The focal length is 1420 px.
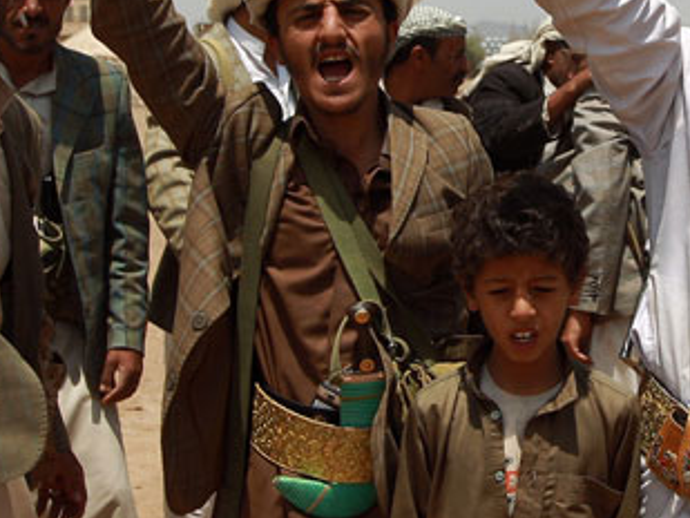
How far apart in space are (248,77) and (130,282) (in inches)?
30.5

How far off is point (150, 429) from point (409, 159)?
5279mm

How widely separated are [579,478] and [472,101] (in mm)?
2837

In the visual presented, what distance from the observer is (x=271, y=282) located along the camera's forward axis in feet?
9.25

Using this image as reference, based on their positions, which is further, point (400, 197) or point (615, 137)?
point (615, 137)

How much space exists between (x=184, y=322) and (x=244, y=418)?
0.22 m

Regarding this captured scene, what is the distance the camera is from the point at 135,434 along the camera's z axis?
306 inches

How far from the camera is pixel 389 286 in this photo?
9.28 feet

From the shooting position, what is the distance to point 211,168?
287cm

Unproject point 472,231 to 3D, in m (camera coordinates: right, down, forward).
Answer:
(0.23, -0.05, 2.58)

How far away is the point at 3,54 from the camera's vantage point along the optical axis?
13.8 ft

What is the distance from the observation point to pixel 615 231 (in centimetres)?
442

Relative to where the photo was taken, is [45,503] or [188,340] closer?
[188,340]

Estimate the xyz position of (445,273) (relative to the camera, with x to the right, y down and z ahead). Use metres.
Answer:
(0.20, 0.03, 2.86)

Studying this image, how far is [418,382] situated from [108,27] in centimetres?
93

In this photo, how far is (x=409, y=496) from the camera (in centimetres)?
260

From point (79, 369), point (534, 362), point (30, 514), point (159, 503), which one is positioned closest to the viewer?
point (534, 362)

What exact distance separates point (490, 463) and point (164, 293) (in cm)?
116

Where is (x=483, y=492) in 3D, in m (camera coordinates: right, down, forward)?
(0.25, 0.42, 2.54)

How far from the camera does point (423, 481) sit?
2599 mm

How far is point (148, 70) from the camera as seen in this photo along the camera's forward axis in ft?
9.64

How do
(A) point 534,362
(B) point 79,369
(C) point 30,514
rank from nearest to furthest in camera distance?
(A) point 534,362 < (C) point 30,514 < (B) point 79,369

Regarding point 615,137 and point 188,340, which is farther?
point 615,137
